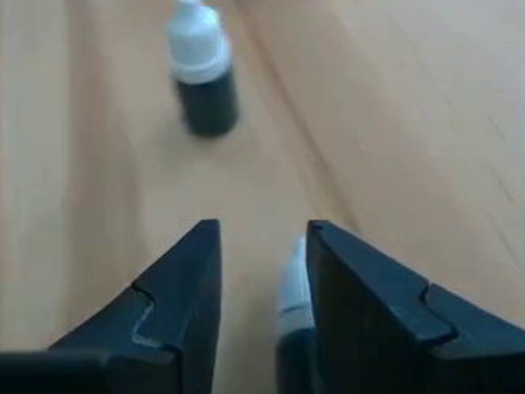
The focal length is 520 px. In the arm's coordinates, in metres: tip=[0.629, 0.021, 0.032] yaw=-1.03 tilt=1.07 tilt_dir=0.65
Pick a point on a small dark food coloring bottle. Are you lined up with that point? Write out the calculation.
Small dark food coloring bottle: at (198, 40)
Where the gripper would land if lowered straight down: (288, 309)
Gap right in the image ≈ -0.016 m
Gap up in the image ≈ 0.060 m
Image right, in the arm's axes = (cos(yaw), sin(yaw)) = (cos(-1.03), sin(-1.03)) = (0.515, -0.857)
Image up, in the arm's axes = (-sin(yaw), cos(yaw)) = (0.857, 0.515)
Move = gap right × image right + gap up × image up = -0.016 × (0.515, -0.857) + 0.060 × (0.857, 0.515) = (0.043, 0.045) m
Target = tip + move = (0.629, 0.021) + (0.043, 0.045) = (0.672, 0.066) m
Distance to move = √(0.043² + 0.045²) = 0.062 m
Lined up (within 0.02 m)? 0.062 ≥ 0.02, so no
